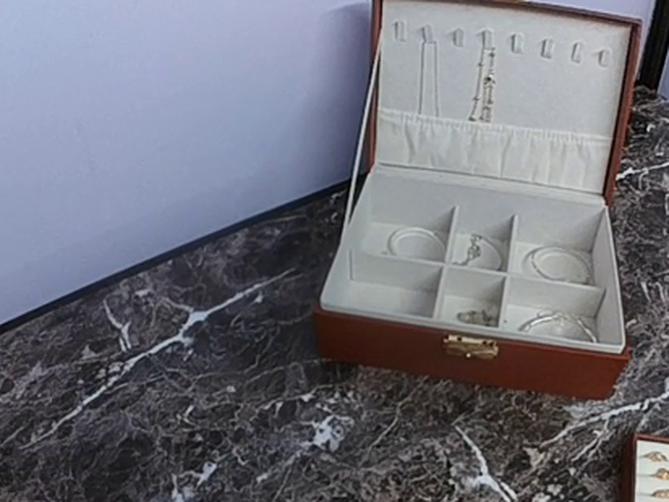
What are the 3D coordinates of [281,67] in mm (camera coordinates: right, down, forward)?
(-52, -173, 506)

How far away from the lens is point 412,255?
0.509m

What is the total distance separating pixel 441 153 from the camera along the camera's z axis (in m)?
0.503

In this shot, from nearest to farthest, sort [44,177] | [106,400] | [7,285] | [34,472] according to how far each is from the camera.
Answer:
[34,472] → [106,400] → [44,177] → [7,285]

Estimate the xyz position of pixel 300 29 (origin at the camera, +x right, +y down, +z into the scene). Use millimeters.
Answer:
(-34, -206, 492)

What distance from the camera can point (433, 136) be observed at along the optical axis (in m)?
0.499

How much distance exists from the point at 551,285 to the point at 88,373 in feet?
1.300

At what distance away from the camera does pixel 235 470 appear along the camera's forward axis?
0.370 metres

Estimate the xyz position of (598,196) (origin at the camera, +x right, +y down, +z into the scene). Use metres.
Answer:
(0.243, -0.051, 0.472)

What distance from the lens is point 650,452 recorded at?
325 millimetres

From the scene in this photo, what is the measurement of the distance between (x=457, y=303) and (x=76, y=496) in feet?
1.124

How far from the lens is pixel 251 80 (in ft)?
1.640

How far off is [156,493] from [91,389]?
0.116 meters

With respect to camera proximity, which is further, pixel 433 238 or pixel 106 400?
pixel 433 238

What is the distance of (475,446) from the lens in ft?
1.217

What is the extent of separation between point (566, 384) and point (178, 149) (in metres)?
0.393

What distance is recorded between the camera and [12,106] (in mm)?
397

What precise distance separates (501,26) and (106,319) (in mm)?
437

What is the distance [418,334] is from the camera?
1.264 ft

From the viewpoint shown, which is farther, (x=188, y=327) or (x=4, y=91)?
(x=188, y=327)

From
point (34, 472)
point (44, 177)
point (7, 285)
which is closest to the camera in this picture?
point (34, 472)

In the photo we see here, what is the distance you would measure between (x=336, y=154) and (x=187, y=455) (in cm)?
35.4

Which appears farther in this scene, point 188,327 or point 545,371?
point 188,327
